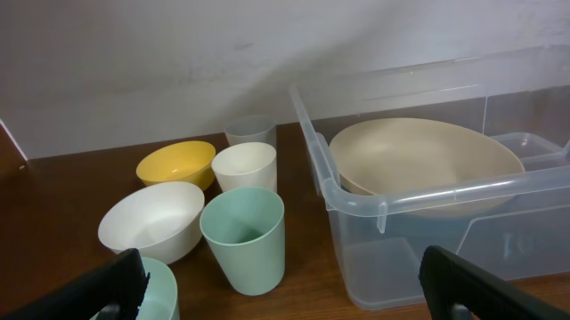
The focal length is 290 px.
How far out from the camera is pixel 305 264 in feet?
0.96

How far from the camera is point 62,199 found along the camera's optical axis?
46.4 cm

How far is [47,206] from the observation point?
45.2 centimetres

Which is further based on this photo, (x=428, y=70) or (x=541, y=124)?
(x=541, y=124)

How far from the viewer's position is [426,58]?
22.32 inches

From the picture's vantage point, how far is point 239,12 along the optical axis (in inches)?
20.04

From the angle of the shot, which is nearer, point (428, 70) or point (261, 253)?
point (261, 253)

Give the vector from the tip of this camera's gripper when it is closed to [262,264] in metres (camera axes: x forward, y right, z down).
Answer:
(0.145, -0.019, 0.053)

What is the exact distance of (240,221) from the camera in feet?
0.97

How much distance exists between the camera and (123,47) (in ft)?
1.73

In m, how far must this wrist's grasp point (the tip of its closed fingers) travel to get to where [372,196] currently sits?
0.09

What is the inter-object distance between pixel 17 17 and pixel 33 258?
423mm

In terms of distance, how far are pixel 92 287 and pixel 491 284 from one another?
0.313 ft

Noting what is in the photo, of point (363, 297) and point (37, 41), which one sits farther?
point (37, 41)

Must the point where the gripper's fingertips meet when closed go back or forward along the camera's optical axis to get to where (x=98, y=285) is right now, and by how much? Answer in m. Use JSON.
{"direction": "back", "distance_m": 0.023}

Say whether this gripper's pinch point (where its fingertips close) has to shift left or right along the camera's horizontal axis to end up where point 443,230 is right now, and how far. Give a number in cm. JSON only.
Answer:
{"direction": "right", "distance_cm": 10.5}

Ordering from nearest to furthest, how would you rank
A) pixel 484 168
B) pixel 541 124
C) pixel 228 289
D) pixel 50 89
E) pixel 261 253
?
pixel 261 253 < pixel 228 289 < pixel 484 168 < pixel 541 124 < pixel 50 89

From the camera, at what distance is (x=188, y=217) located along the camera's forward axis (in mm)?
375

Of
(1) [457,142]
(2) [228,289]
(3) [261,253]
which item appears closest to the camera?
(3) [261,253]

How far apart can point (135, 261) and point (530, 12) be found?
743mm

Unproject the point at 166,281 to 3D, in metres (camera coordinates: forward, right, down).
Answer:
(0.250, -0.105, 0.105)

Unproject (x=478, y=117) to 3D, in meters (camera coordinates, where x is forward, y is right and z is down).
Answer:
(0.438, 0.294, -0.066)

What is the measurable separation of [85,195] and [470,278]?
1.796 feet

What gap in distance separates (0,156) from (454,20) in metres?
0.93

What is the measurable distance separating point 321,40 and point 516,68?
0.31 meters

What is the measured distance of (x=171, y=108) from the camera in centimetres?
58.6

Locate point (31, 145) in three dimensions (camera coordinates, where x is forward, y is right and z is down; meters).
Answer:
(0.608, -0.542, -0.033)
